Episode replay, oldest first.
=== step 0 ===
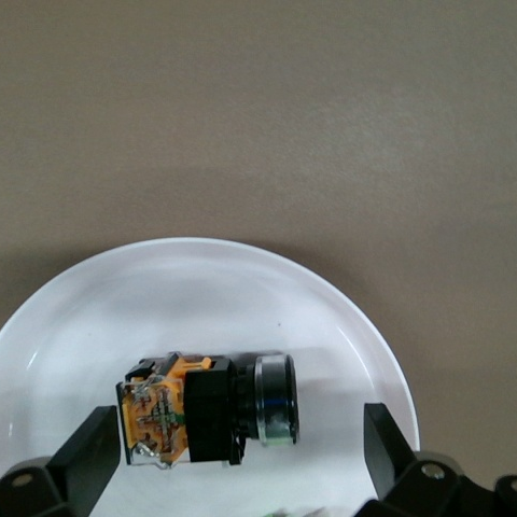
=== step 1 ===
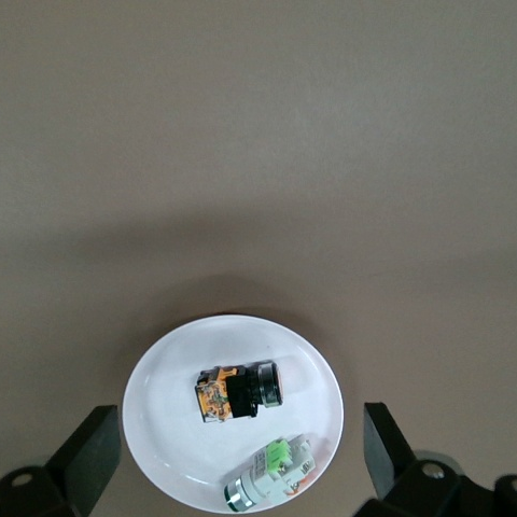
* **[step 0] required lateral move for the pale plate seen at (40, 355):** left
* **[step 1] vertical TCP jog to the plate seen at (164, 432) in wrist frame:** 115 millimeters down
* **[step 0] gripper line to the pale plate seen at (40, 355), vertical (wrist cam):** 18 millimeters up
